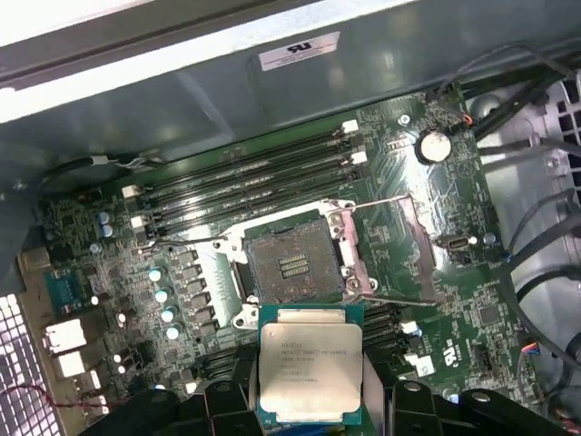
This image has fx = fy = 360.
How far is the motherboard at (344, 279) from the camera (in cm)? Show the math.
Physical size ≈ 28.5 cm
Endpoints: (84, 342), (499, 242)
Apparent size = sqrt((499 - 84)^2 + (342 - 242)^2) = 427 px
Depth = focal length * physical size / apparent size = 360 * 28.5 / 427 = 24.0 cm
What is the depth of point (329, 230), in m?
0.245
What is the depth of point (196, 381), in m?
0.239
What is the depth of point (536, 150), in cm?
25.9
